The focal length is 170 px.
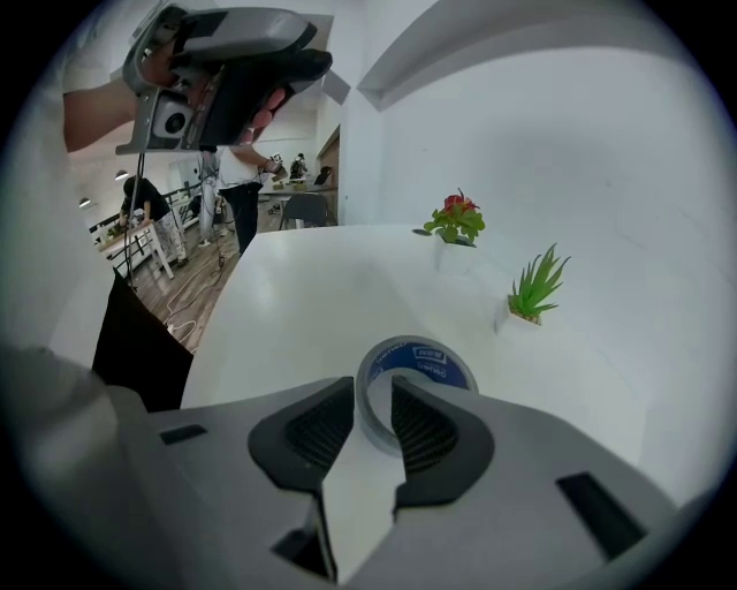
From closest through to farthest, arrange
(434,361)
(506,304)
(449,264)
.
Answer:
(434,361), (506,304), (449,264)

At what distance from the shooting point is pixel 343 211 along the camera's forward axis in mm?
1159

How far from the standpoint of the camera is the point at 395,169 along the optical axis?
76.4 centimetres

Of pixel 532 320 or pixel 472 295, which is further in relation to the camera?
pixel 472 295

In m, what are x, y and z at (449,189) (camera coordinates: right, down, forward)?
(0.256, -0.338, 0.489)

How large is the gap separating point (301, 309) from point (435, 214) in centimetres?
28.8

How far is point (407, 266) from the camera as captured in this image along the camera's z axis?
1.122 ft

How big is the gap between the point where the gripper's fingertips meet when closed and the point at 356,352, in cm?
7.7

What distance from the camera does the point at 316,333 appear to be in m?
0.197

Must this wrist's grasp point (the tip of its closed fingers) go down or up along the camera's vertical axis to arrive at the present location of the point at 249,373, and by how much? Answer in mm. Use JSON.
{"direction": "down", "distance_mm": 28}

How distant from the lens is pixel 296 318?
0.212m

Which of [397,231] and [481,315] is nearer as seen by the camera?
[481,315]

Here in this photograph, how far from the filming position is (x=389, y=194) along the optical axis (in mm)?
878

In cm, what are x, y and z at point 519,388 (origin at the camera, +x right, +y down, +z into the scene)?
(16.9, 10.8, 14.7)

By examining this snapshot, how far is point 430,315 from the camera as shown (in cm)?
23.6

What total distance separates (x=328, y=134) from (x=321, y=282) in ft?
9.078

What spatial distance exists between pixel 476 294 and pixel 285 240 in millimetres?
450

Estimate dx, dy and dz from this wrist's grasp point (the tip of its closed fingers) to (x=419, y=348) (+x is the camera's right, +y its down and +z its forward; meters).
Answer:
(0.050, -0.005, 0.039)

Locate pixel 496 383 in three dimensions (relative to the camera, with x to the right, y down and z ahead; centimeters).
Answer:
(13.8, 9.8, 15.5)

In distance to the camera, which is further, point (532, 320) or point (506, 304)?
point (506, 304)

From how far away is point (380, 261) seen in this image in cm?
35.1

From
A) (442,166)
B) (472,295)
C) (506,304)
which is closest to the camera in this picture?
(506,304)

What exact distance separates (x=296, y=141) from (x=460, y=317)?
4.692 metres

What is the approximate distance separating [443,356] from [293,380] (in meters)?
0.140

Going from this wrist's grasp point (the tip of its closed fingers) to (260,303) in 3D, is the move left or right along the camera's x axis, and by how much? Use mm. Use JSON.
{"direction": "left", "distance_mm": 152}

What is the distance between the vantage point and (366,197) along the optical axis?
3.568 ft

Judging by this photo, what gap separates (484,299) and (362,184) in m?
1.077
